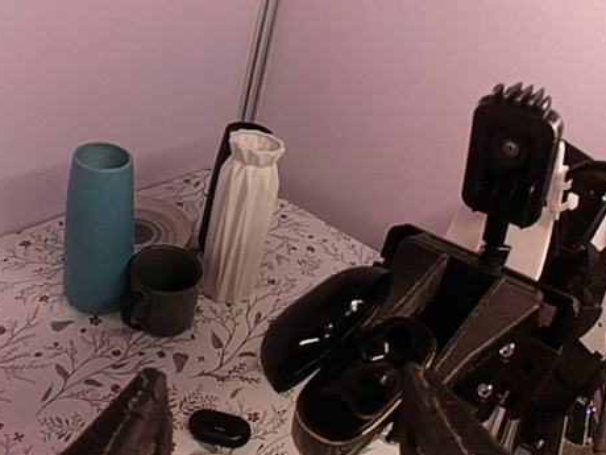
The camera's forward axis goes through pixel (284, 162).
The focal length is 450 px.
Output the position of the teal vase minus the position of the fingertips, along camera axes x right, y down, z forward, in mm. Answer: [-209, 20, 382]
